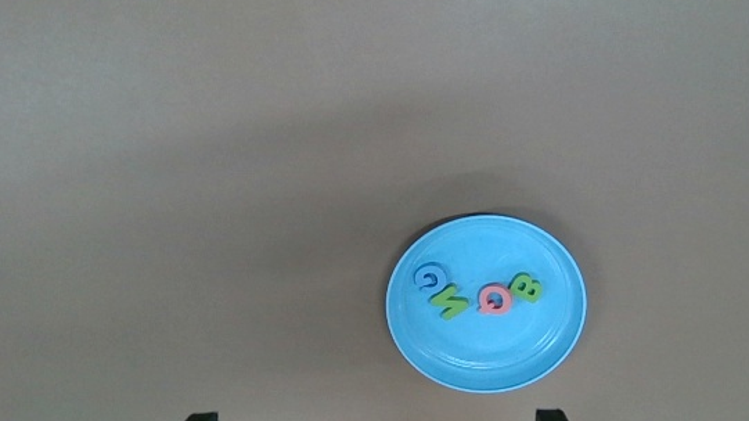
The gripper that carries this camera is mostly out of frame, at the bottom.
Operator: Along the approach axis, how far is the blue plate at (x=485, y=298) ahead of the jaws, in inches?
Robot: 14.8
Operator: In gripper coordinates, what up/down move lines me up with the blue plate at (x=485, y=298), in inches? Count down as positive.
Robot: 2.3
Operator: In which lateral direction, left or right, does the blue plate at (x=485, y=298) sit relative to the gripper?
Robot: right
